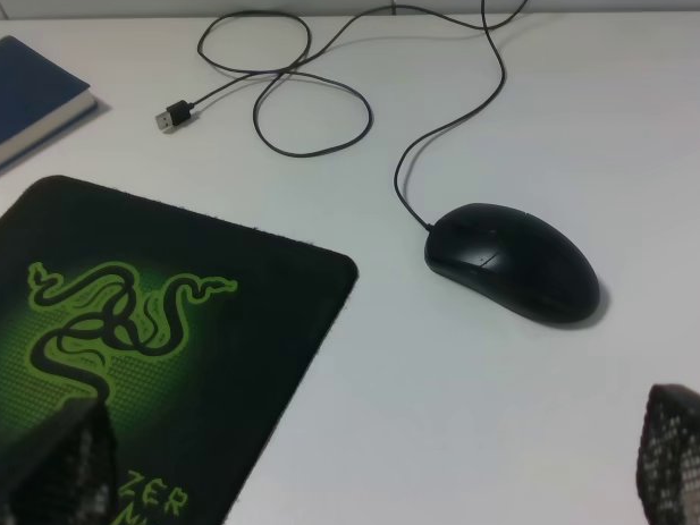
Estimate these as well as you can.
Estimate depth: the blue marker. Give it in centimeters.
Not in the image
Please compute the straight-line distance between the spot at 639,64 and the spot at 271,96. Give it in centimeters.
30 cm
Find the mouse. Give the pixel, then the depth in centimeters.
511,262, 41 cm
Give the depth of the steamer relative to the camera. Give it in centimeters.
Steamer not found
